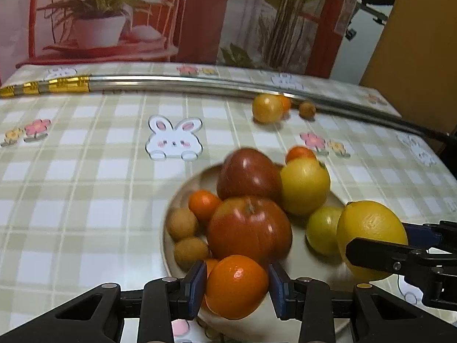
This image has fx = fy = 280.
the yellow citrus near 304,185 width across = 1.8 in
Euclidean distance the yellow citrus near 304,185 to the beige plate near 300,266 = 2.9 in
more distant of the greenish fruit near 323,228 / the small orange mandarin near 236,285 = The greenish fruit
